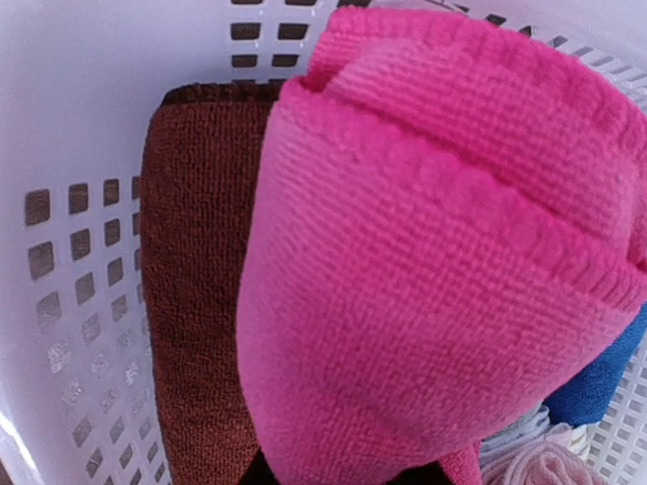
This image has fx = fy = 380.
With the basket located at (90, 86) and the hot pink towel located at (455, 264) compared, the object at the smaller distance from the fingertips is the hot pink towel.
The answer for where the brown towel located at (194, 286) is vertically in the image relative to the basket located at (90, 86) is down.
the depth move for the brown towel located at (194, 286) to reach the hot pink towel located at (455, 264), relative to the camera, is closer
